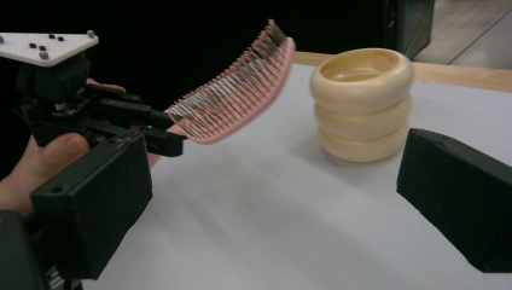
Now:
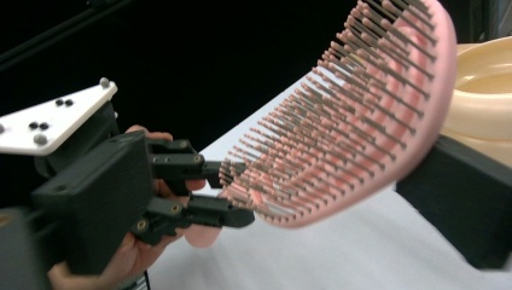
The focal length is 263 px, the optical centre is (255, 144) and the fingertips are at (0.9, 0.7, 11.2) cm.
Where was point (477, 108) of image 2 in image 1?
[338, 91]
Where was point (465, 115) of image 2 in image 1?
[331, 96]
